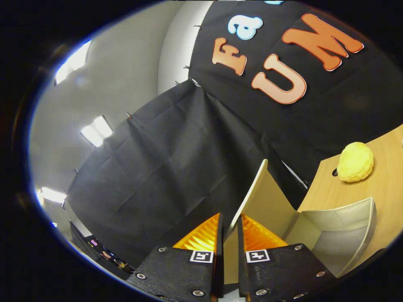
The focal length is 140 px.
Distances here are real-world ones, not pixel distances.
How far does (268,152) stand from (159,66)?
3.459 meters

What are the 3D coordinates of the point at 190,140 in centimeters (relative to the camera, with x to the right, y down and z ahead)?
(-8.9, -8.9, 104.1)

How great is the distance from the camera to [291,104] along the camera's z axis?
2.090ft

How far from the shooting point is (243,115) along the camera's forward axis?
1.060 metres

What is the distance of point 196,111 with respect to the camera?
1147mm

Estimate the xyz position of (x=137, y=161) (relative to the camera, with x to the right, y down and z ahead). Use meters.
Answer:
(-0.516, 0.094, 1.029)

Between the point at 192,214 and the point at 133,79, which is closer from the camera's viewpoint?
the point at 192,214

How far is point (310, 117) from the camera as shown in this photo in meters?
0.580

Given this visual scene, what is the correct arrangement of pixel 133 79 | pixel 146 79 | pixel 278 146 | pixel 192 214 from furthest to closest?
pixel 146 79, pixel 133 79, pixel 278 146, pixel 192 214

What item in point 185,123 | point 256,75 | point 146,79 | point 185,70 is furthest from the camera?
point 146,79

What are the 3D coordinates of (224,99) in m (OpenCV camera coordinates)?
(0.182, -0.521, 1.125)

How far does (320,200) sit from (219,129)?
2.809 ft

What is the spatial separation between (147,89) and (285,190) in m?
3.832

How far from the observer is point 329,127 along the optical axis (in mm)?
499

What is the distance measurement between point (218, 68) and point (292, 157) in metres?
1.012

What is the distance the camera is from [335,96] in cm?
36.0

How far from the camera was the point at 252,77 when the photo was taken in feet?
2.409

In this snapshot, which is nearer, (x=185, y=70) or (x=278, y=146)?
(x=278, y=146)

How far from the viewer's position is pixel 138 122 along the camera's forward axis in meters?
1.201

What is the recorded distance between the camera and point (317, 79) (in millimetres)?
388

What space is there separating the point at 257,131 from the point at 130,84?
310.7 cm

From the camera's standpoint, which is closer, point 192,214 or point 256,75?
point 256,75

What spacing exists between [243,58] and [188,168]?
937mm
